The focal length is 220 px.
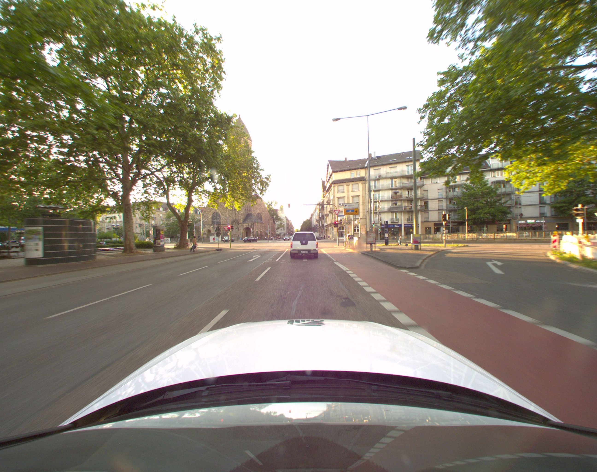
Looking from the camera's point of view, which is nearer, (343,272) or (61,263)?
(343,272)

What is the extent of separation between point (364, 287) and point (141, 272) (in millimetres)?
10568

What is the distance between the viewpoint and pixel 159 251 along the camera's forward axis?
24196mm

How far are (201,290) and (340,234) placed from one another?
55970mm

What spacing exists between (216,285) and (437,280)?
7.02 metres

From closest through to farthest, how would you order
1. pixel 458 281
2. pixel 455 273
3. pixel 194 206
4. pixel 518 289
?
pixel 518 289, pixel 458 281, pixel 455 273, pixel 194 206

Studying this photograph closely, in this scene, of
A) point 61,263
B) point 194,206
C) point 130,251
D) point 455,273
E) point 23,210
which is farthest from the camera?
point 23,210

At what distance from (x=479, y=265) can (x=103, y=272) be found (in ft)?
60.7

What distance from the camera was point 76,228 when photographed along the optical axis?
13.9 metres

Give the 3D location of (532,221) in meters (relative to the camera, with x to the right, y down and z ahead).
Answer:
(48.73, -2.69, 47.28)

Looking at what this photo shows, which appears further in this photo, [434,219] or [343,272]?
[434,219]

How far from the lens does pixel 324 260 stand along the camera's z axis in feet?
44.8

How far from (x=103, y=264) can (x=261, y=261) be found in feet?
33.8

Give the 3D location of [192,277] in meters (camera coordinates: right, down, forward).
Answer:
(-4.33, 1.64, 8.75)

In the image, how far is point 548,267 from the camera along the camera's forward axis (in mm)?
9537

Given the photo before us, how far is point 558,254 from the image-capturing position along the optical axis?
1335 cm

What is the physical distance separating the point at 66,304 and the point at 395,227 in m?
60.7

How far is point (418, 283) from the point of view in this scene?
676 cm

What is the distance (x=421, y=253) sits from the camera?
14.7 metres

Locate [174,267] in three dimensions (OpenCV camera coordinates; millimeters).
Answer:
(-7092, 1792, 12391)

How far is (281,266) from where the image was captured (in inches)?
438

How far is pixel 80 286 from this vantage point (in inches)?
317

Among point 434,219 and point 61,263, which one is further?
point 434,219
